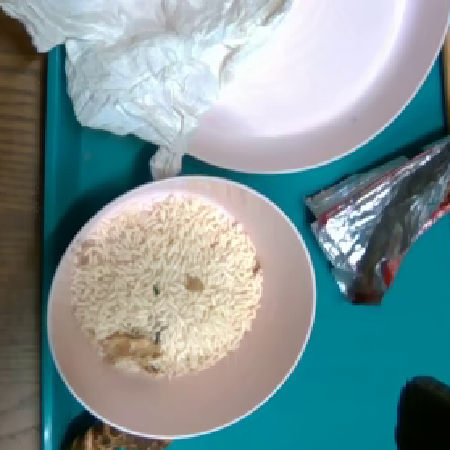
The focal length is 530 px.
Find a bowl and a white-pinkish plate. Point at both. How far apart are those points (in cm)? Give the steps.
Bowl: at (186, 405), depth ≈ 24.9 cm
White-pinkish plate: at (326, 86), depth ≈ 26.4 cm
Offset across the image ≈ 17.2 cm
Depth offset = 26.4 - 24.9 = 1.5 cm
Total distance = sqrt(offset across the image^2 + depth offset^2) = sqrt(17.2^2 + 1.5^2) = 17.3 cm
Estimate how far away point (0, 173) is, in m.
0.245
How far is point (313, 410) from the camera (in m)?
0.308
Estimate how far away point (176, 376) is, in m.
0.263
